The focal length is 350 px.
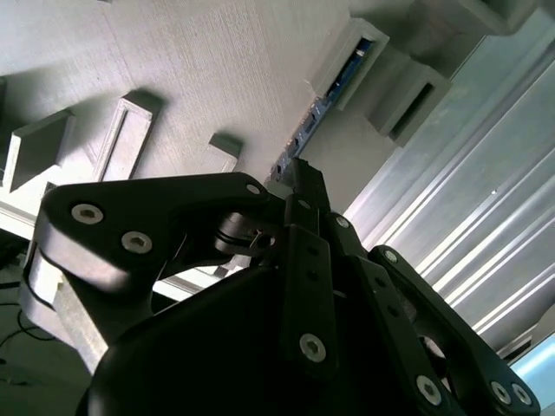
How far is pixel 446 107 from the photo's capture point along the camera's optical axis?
183 mm

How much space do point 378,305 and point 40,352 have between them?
177.4cm

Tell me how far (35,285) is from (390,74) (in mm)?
167

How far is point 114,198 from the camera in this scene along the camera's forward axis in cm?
8.6

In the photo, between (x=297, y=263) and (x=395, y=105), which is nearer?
(x=297, y=263)

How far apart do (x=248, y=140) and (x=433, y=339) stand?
5.12 inches

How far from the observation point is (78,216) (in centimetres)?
7.6

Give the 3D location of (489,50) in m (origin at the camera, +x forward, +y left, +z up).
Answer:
(0.169, -0.106, 0.077)

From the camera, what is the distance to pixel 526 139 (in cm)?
19.2

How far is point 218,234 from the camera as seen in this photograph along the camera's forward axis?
0.368 ft

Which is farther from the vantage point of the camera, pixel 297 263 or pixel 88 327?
pixel 297 263

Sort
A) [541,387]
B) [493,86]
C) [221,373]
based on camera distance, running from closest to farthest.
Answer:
[221,373] < [493,86] < [541,387]

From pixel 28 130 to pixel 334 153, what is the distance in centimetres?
15.0

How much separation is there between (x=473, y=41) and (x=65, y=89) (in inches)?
8.06

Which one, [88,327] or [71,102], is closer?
[88,327]

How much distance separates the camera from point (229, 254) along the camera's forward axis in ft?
0.38

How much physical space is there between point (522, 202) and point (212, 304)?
218 mm

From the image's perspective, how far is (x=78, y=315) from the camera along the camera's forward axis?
0.232ft

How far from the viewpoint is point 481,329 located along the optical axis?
26.8cm

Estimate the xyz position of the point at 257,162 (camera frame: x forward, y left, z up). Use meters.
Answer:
(0.194, 0.011, 0.024)

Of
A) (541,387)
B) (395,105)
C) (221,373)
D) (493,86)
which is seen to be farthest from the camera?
(541,387)

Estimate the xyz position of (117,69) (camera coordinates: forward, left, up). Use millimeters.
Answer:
(169, 79, 67)

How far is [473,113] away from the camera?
0.18 metres
